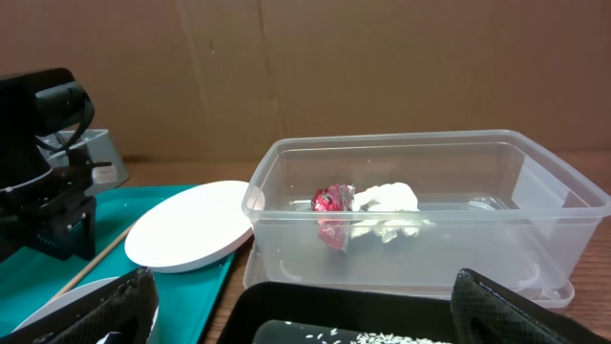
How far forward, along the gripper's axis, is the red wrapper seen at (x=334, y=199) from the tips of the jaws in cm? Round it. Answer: about 28 centimeters
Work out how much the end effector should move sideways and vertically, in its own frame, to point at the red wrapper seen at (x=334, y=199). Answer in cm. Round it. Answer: right by 4 centimeters, then down by 13 centimeters
